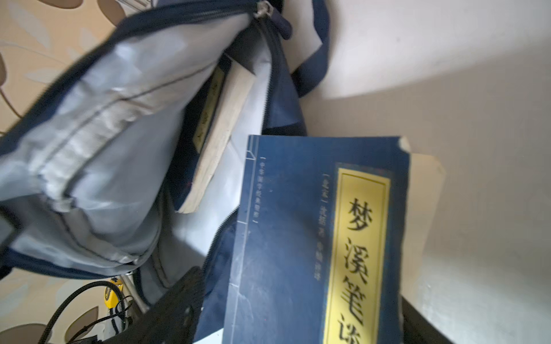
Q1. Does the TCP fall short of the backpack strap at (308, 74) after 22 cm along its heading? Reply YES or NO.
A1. NO

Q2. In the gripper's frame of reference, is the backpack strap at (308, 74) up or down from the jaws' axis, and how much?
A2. Move 8.1 cm up.

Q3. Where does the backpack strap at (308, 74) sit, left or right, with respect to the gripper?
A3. Looks like right.

